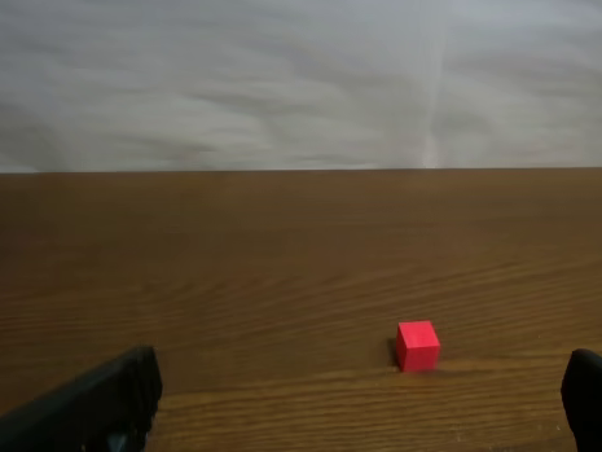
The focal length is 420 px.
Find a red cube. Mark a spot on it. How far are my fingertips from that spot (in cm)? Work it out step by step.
Where the fingertips would meet: pixel (357, 374), depth ≈ 9.7 cm
Red cube: pixel (418, 343), depth ≈ 31.4 cm
Ahead = object depth − fingertip depth = 31.4 − 9.7 = 21.7 cm
Right of the fingertips ≈ 4.6 cm
Down from the fingertips ≈ 5.7 cm
Total distance = √(ahead² + right² + down²) = √(21.7² + 4.6² + 5.7²) = 22.9 cm
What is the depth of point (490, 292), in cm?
41.5
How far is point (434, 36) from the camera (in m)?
0.578
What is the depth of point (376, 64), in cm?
58.3
